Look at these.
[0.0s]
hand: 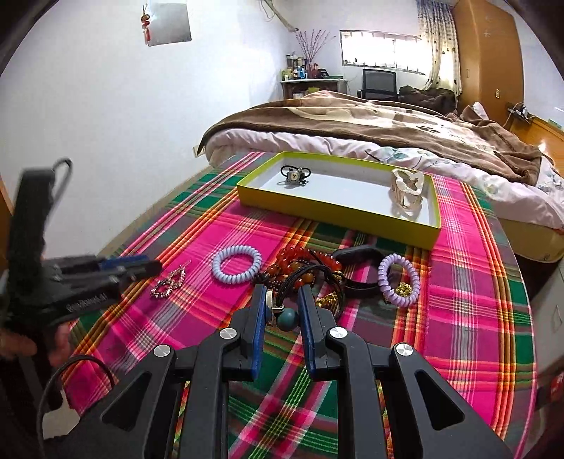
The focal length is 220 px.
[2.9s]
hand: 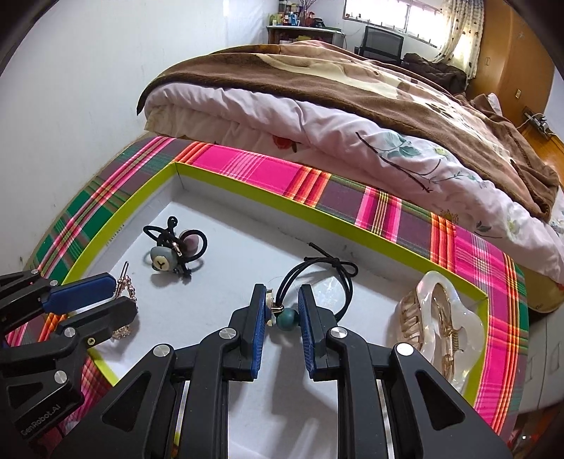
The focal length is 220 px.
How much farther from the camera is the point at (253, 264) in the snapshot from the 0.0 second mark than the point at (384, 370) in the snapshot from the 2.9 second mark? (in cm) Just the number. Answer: 15.9
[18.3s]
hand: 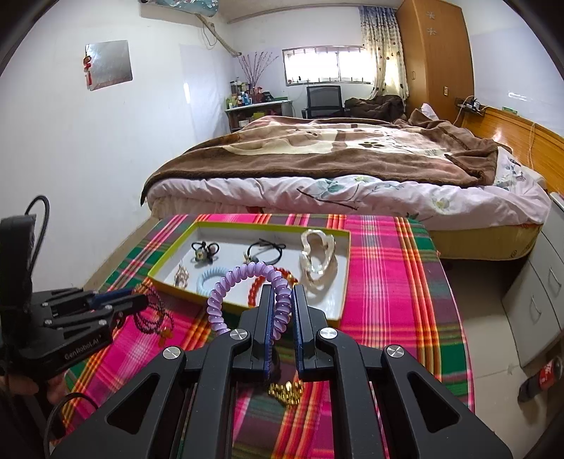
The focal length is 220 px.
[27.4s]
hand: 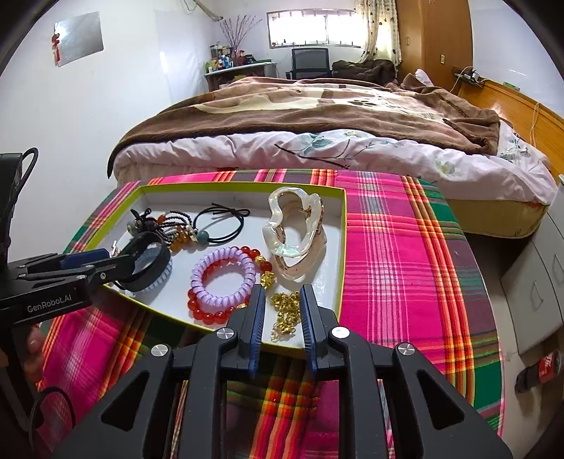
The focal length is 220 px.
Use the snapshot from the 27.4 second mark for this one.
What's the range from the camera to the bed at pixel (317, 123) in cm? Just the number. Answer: 56.4
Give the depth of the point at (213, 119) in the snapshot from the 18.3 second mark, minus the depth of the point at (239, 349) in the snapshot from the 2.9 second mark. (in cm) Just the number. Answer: 202.8
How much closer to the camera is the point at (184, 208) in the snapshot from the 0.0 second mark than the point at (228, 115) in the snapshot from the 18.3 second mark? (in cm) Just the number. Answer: 199.7
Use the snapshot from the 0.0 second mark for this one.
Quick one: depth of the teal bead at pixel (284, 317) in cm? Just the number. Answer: 11.1
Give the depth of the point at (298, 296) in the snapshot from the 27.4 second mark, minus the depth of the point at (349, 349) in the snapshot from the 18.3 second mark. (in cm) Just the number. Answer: 8.9
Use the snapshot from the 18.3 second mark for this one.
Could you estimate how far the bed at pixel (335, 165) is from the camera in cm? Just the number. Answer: 73.0
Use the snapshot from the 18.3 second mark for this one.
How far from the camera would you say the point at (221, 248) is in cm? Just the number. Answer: 36.2
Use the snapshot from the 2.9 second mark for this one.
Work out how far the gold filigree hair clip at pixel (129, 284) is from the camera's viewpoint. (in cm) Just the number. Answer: 12.4
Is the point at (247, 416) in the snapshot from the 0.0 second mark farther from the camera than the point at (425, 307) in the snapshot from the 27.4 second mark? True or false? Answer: false
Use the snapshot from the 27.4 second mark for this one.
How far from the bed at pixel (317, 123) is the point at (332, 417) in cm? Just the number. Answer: 64.6
